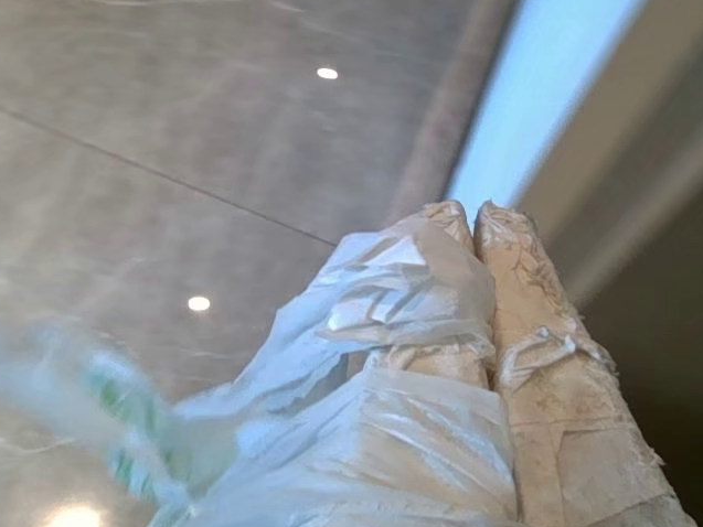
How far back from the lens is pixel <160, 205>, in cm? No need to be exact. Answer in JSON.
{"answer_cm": 106}
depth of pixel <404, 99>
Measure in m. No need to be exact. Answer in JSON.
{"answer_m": 1.24}
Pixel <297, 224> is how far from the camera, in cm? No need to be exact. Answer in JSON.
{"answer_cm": 109}
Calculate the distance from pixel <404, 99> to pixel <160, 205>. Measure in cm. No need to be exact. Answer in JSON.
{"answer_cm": 46}
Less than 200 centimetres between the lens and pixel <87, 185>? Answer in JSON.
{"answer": true}
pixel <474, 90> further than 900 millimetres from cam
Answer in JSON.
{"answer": true}
